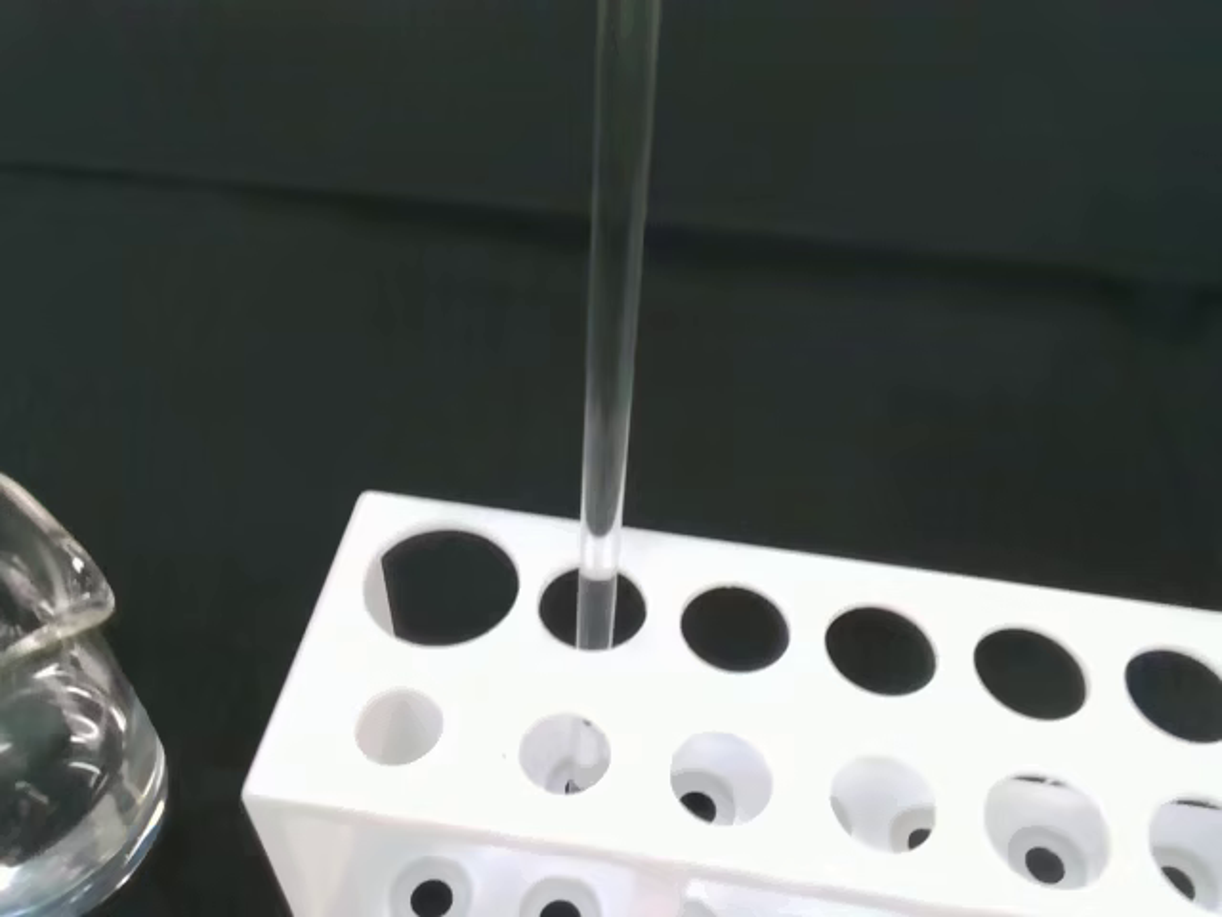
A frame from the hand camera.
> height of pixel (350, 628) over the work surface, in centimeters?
8.8 centimeters
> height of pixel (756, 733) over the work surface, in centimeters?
8.8 centimeters
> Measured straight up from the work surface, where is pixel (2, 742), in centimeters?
6.4 centimeters
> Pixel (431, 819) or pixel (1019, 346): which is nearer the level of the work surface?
pixel (1019, 346)
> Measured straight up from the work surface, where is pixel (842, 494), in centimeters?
0.0 centimeters
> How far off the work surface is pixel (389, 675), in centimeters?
8.8 centimeters
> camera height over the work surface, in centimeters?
28.0 centimeters
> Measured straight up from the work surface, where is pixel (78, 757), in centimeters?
4.6 centimeters
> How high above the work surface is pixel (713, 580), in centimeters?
8.7 centimeters
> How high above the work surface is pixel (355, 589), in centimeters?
8.8 centimeters
